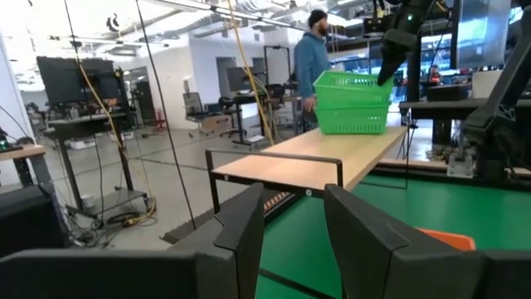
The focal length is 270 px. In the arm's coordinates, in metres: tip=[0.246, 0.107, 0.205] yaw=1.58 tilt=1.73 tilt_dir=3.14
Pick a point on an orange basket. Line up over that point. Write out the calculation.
Orange basket: at (461, 240)
Spot straight below the gripper: below the image
Error right in the image ≈ 0.210 m
Error up in the image ≈ 0.190 m
Image right, in the arm's axes = (cos(yaw), sin(yaw)) = (cos(1.58), sin(1.58)) = (-0.009, 1.000)
Image up, in the arm's axes = (-sin(yaw), cos(yaw)) = (-1.000, -0.009)
Move = error right × image right + error up × image up = 0.210 × (-0.009, 1.000) + 0.190 × (-1.000, -0.009) = (-0.192, 0.208) m
Goal = tip + move = (0.246, 0.107) + (-0.192, 0.208) = (0.054, 0.315) m
Distance to move = √((-0.192)² + 0.208²) = 0.283 m
Lined up before moving (within 0.02 m)? 0.283 ≥ 0.02, so no
